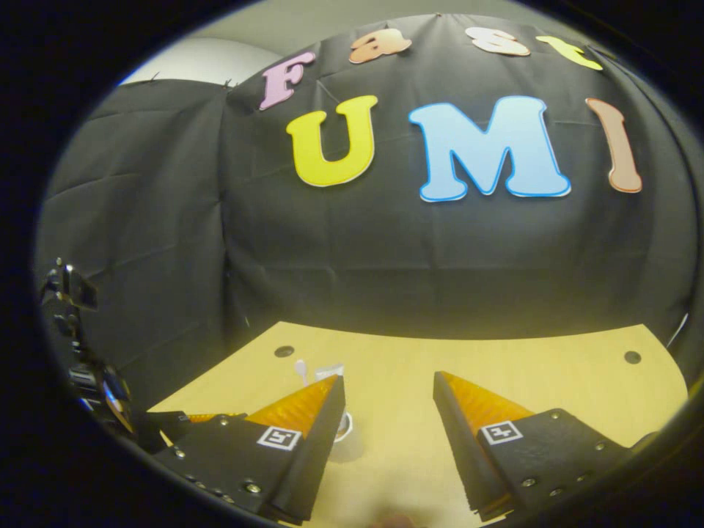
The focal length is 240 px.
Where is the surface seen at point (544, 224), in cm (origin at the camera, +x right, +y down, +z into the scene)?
(44.1, -11.2, 40.5)

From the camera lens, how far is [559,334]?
42.5 cm

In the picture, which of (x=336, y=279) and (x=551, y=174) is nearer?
(x=551, y=174)

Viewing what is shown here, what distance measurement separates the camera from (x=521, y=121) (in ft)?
1.179

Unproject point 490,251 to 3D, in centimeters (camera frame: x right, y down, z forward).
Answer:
(33.0, -3.7, 49.5)

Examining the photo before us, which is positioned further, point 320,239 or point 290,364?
point 320,239

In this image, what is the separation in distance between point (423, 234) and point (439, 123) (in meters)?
0.345

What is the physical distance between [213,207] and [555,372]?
1.321 meters

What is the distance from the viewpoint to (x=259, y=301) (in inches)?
37.02

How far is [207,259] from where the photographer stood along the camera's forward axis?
90.4cm

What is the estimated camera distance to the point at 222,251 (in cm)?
96.0

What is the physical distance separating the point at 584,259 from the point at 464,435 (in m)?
0.599

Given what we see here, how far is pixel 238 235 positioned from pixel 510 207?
981mm

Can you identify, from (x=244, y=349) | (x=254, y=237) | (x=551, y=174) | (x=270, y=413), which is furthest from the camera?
(x=254, y=237)

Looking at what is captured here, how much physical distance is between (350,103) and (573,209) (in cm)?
71.9

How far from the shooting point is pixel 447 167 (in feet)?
1.643

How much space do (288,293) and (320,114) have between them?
73.2 cm

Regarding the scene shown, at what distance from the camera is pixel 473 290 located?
21.17 inches

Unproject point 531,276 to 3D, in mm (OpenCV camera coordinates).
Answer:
(430, 31, 449)

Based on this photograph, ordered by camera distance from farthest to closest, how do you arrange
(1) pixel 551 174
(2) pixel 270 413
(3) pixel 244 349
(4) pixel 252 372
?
(3) pixel 244 349 → (4) pixel 252 372 → (1) pixel 551 174 → (2) pixel 270 413

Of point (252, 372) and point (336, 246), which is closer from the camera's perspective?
point (252, 372)

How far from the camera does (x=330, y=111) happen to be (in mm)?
622

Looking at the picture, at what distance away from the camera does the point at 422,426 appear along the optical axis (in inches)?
11.50
